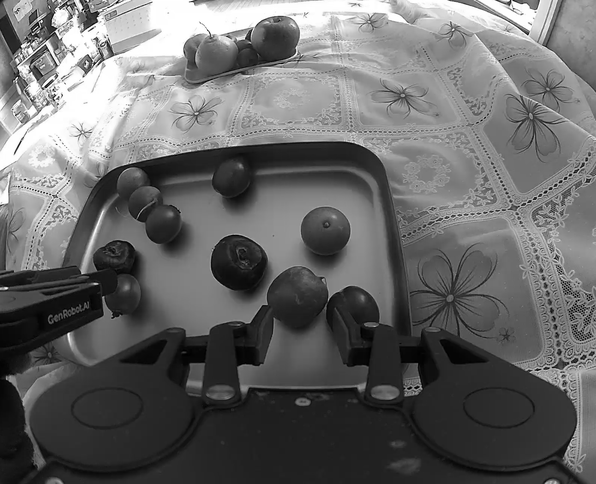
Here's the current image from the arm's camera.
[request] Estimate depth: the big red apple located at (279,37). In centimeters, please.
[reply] 33.5
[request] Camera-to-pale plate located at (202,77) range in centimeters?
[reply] 37.9
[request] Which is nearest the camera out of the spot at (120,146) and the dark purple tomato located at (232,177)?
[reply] dark purple tomato located at (232,177)
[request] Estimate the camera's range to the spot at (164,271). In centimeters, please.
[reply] 23.7
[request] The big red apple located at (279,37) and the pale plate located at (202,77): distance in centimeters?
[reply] 14.0
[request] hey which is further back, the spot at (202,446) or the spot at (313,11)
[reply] spot at (313,11)
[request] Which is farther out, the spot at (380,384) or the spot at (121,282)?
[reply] spot at (121,282)
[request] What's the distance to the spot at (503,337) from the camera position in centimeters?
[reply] 12.9
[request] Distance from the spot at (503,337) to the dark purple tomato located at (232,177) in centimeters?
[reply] 24.6
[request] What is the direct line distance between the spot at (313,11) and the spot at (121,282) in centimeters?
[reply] 67.7
